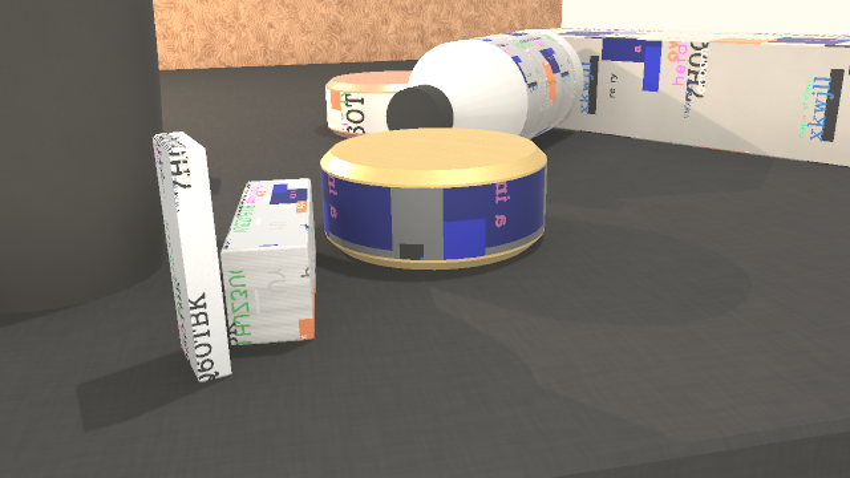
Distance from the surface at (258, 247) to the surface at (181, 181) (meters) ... 0.033
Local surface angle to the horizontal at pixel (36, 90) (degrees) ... 87
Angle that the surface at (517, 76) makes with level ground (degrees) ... 63
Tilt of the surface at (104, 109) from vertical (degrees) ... 4
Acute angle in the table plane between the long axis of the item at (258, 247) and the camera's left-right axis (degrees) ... 82
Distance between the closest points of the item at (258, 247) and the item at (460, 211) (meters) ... 0.005
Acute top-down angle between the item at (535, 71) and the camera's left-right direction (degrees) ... 61
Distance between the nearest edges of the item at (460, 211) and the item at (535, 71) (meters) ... 0.025
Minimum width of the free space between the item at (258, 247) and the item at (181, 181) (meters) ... 0.004
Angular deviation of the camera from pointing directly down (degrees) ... 71
